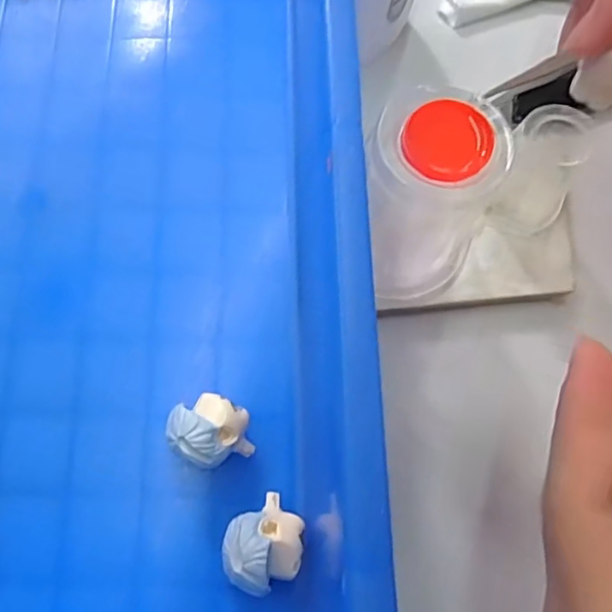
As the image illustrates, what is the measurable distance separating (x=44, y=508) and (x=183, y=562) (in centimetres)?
5.2

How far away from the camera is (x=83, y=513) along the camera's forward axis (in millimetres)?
184

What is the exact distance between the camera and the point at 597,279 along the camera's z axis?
0.792ft

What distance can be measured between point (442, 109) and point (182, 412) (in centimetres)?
12.3

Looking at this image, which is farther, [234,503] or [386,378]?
[386,378]

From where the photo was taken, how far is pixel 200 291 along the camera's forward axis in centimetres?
21.4

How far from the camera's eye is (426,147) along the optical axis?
0.17 m

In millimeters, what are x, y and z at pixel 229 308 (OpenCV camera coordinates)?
(-31, 1, 214)

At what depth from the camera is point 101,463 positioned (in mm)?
190

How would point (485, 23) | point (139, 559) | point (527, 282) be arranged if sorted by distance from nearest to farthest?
point (139, 559)
point (527, 282)
point (485, 23)

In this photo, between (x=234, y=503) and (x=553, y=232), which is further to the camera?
(x=553, y=232)

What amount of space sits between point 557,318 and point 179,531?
0.16 m

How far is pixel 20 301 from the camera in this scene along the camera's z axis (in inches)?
7.82

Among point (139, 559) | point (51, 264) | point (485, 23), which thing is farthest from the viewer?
point (485, 23)

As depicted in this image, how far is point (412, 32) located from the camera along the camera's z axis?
26.7 centimetres

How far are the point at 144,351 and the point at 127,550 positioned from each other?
69 mm

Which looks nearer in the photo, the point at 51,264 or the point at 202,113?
the point at 51,264

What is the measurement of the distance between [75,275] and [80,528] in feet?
0.30

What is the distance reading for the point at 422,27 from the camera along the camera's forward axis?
10.55 inches

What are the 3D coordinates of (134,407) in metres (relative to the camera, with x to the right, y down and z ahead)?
(-0.064, 0.038, 0.197)

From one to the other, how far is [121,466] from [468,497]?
0.400 feet

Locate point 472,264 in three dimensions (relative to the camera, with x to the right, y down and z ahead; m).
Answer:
(0.062, -0.016, 0.225)

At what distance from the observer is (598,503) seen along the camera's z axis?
0.14 meters
